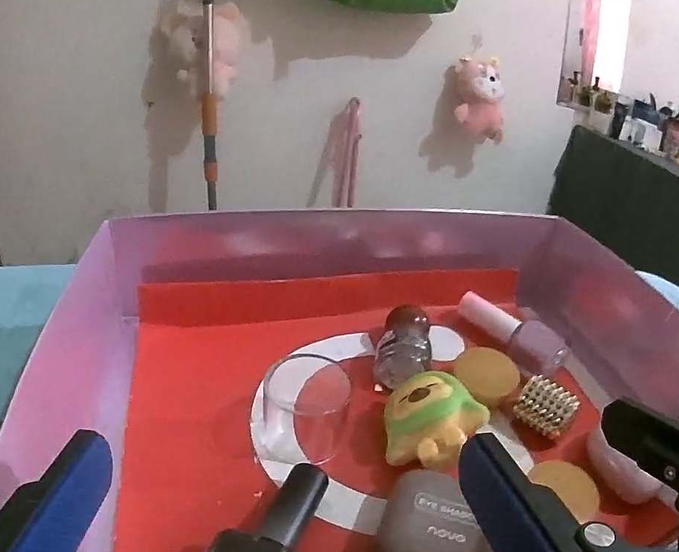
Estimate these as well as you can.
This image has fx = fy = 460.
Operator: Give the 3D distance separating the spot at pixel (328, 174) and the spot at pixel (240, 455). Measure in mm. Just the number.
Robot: 1147
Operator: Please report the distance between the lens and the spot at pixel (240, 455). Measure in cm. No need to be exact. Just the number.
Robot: 19
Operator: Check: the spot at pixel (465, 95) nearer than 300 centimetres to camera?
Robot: Yes
